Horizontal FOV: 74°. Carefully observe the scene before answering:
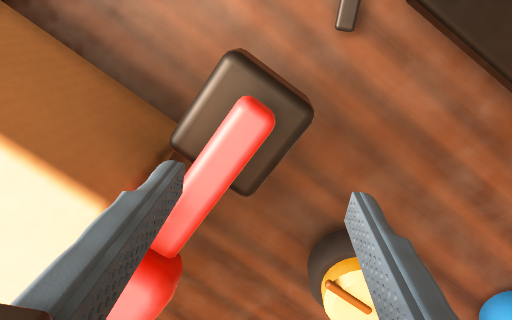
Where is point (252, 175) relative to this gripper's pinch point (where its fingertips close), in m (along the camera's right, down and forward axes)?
(-0.007, -0.004, 0.089)

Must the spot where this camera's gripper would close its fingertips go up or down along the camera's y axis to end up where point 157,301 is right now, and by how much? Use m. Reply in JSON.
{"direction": "down", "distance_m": 0.077}

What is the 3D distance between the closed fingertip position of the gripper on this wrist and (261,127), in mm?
51

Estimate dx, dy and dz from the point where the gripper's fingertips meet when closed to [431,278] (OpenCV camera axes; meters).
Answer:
(0.050, 0.021, -0.061)

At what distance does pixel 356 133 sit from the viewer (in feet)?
1.153

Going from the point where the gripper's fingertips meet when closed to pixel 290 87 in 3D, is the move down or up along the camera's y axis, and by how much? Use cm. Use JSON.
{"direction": "up", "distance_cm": 6.9}

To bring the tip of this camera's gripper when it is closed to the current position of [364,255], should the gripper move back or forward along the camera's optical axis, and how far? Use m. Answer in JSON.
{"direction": "back", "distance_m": 0.036}

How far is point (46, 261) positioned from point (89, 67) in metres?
0.194

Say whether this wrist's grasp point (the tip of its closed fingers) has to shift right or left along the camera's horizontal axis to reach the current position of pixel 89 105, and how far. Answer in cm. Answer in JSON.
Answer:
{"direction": "left", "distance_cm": 13.6}

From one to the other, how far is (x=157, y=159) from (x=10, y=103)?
101 millimetres

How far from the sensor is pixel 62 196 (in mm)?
190

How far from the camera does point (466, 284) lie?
40.6cm

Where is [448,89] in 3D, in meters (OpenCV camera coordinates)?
(0.187, -0.068, 0.331)

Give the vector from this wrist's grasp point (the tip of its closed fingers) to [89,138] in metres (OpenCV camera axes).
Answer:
(-0.119, -0.030, 0.066)

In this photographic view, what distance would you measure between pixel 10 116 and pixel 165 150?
0.375 feet

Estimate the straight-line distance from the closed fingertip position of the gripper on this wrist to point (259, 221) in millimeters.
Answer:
232

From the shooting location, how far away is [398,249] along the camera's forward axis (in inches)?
4.70

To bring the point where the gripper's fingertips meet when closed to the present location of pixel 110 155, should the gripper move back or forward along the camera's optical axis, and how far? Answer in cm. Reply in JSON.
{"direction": "forward", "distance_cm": 6.5}

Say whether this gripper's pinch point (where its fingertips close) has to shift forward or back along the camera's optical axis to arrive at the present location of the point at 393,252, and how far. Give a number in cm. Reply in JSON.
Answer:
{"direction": "back", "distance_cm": 5.0}

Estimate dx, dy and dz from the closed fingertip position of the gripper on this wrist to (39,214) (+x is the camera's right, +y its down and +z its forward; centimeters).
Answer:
(-12.8, 1.5, 2.7)
